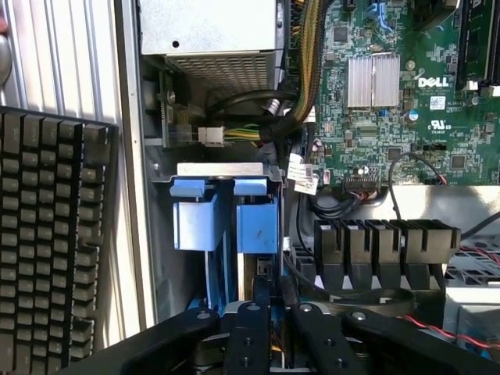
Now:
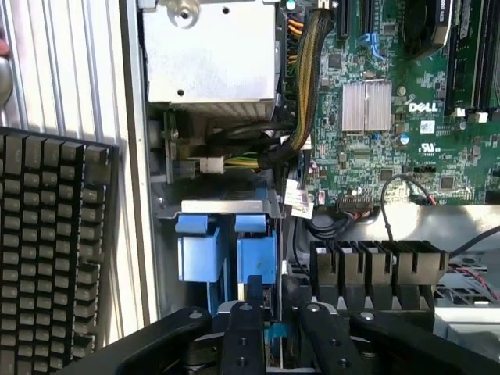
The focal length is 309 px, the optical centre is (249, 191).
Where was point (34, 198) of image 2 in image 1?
[33, 177]
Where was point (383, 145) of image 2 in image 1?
[391, 122]
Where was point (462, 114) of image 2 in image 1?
[475, 87]
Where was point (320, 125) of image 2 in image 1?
[325, 101]
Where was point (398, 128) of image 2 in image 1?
[407, 104]
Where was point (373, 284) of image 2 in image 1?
[381, 263]
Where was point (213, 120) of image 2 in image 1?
[213, 93]
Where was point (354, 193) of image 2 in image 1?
[360, 172]
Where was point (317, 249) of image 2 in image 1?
[321, 226]
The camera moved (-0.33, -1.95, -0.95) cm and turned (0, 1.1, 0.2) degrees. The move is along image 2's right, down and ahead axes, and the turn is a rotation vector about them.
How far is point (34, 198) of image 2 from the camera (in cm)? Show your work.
Same point in image 1: (33, 177)
Lens distortion: small
Corrected for the turn = (33, 177) rotated by (0, -1.1, -0.2) degrees = (24, 178)
Disparity in y = 178 - 198 = -20 px
Pixels from centre = 178 - 191 = -13 px
Depth = (focal length · move down - pixels from centre · move ahead) / disparity = (309 · (-1.95) - (-13) · (-0.95)) / (-20) = (-602.55 - 12.35) / (-20) = -614.9 / (-20) = 30.7 cm
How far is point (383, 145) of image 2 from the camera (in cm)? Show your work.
Same point in image 1: (391, 122)
Lens distortion: small
Corrected for the turn = (391, 122) rotated by (0, -1.1, -0.2) degrees = (384, 122)
Disparity in y = 122 - 145 = -23 px
Pixels from centre = 122 - 191 = -69 px
Depth = (focal length · move down - pixels from centre · move ahead) / disparity = (309 · (-1.95) - (-69) · (-0.95)) / (-23) = (-602.55 - 65.55) / (-23) = -668.1 / (-23) = 29.0 cm
